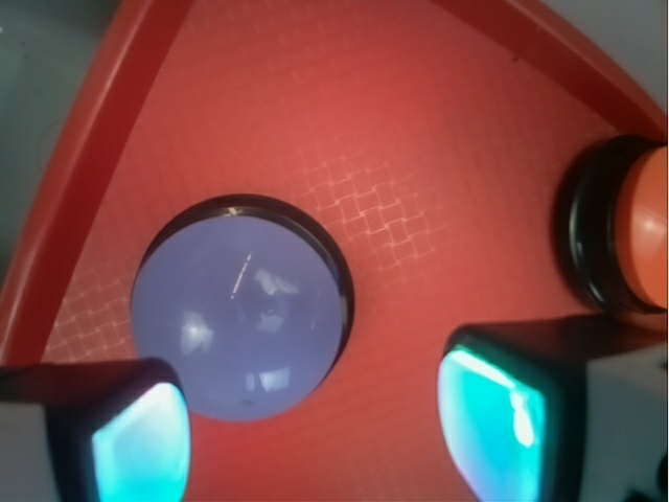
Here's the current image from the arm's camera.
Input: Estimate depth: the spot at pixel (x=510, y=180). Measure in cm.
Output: 15.6
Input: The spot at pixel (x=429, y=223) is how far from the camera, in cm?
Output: 15.4
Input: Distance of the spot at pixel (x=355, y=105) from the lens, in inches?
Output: 5.8
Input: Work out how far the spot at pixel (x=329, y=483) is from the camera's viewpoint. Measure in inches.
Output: 6.3
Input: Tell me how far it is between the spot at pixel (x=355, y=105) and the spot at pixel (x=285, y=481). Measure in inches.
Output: 6.9
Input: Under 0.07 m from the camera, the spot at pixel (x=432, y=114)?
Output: No.
